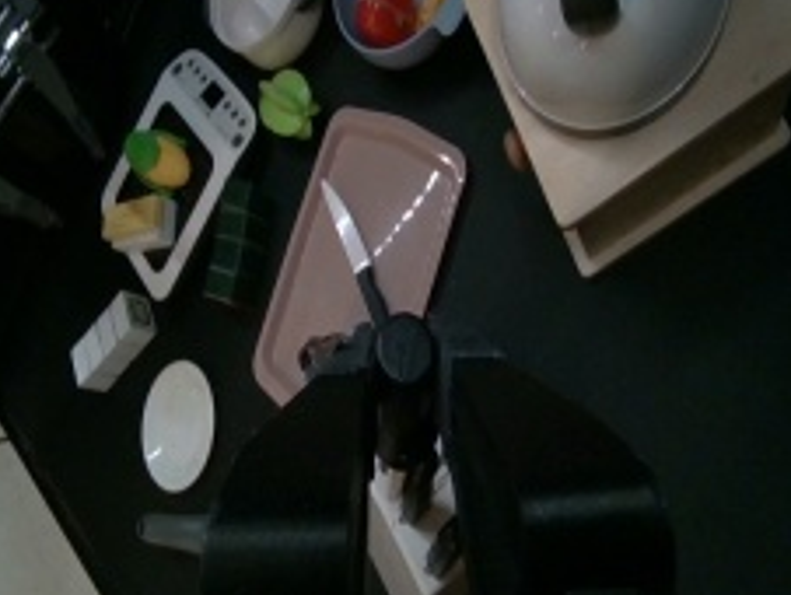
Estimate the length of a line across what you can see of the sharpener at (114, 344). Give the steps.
Real size ≈ 5.4 cm
Endpoints: (91, 325), (131, 358)
Apparent size = √((131 - 91)² + (358 - 325)²) = 52 px
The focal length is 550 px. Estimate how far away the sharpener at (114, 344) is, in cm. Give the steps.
Distance from the camera = focal length × real size / apparent size = 550 × 5.4 / 52 = 57.1 cm
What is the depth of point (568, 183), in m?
0.320
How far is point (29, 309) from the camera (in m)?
0.743
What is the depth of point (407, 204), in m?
0.490
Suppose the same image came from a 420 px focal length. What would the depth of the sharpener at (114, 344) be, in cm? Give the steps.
Distance from the camera = focal length × real size / apparent size = 420 × 5.4 / 52 = 43.6 cm
